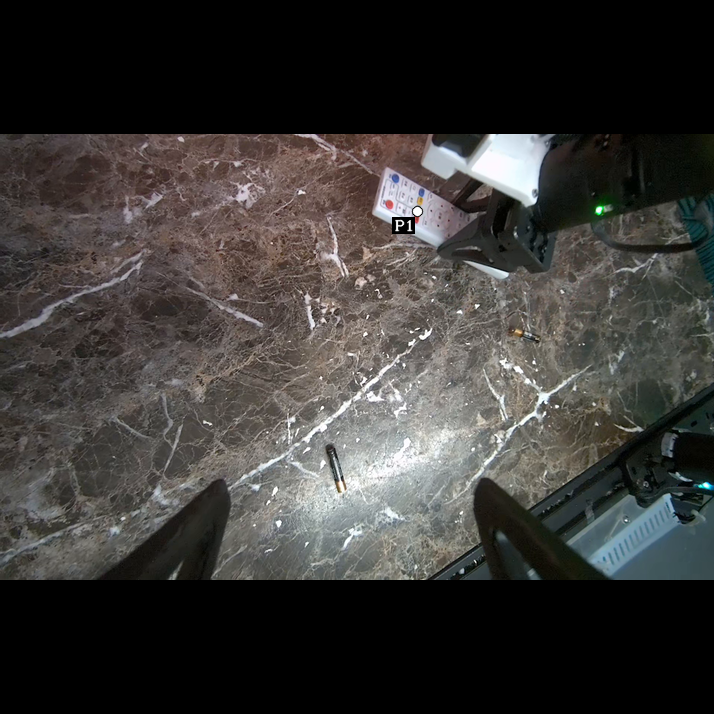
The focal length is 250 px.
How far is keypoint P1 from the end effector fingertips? ~10.5 in.
